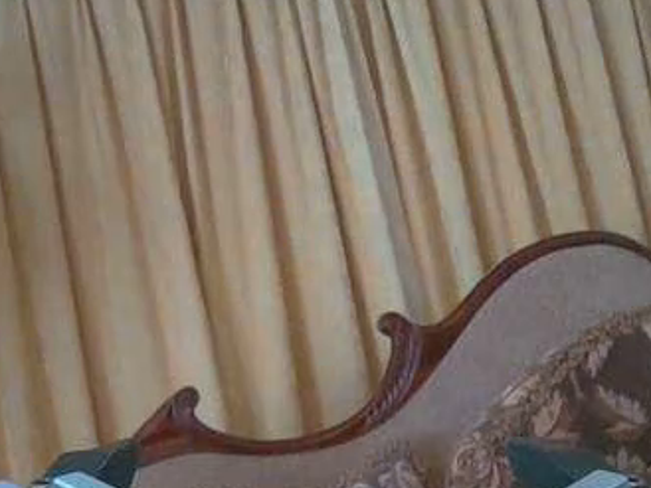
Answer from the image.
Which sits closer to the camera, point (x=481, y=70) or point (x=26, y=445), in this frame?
point (x=26, y=445)
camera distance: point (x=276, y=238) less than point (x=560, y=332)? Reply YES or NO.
NO
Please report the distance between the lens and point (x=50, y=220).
242cm
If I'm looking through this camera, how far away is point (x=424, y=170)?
263cm
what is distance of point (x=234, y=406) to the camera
246cm
